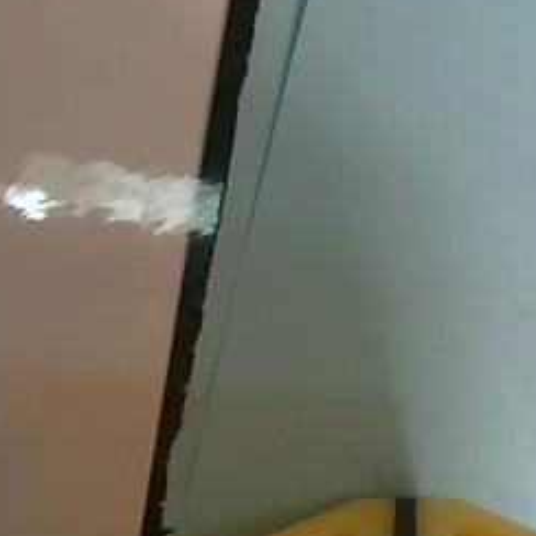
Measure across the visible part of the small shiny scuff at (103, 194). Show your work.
Real size ≈ 1.7 cm
Opposite edges: (8, 184), (218, 206)
Size in the image = √((218 − 8)² + (206 − 184)²) = 211 px
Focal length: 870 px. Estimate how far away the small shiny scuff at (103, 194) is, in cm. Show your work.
Distance from the camera = focal length × real size ÷ size in the image = 870 × 1.7 ÷ 211 = 7.0 cm
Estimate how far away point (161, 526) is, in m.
0.081
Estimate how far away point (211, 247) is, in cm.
7.9
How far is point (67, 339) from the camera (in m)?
0.073
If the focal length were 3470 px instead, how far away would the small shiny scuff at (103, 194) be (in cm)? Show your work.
Distance from the camera = focal length × real size ÷ size in the image = 3470 × 1.7 ÷ 211 = 28.0 cm
